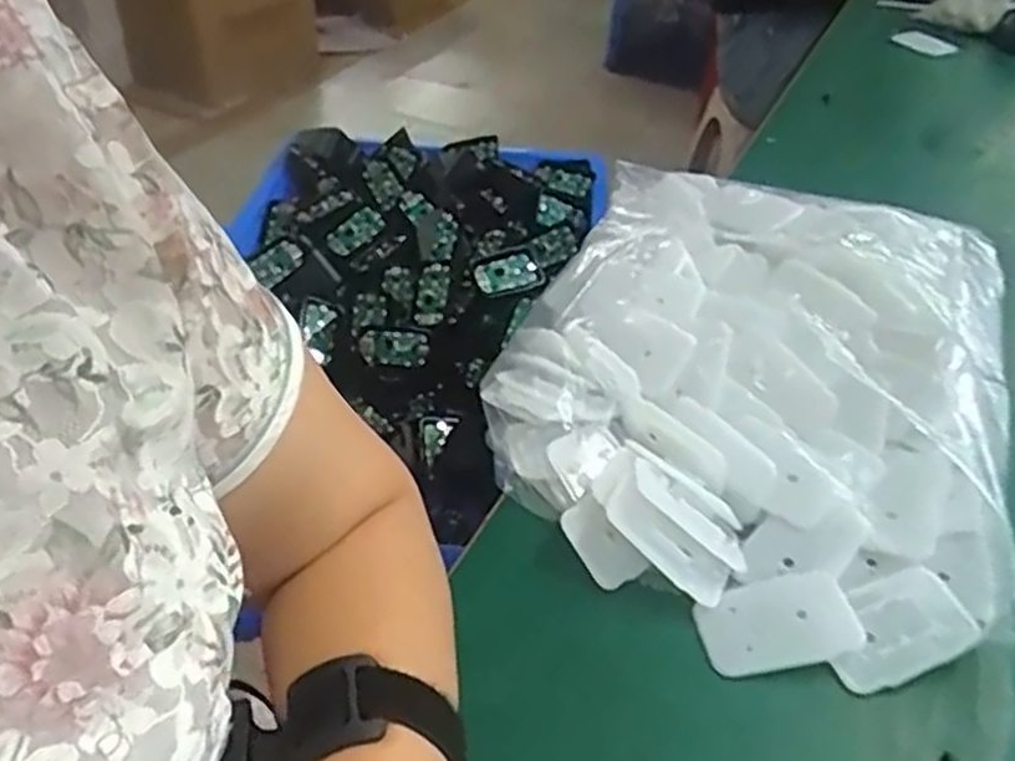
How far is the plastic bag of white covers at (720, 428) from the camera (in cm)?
50.3
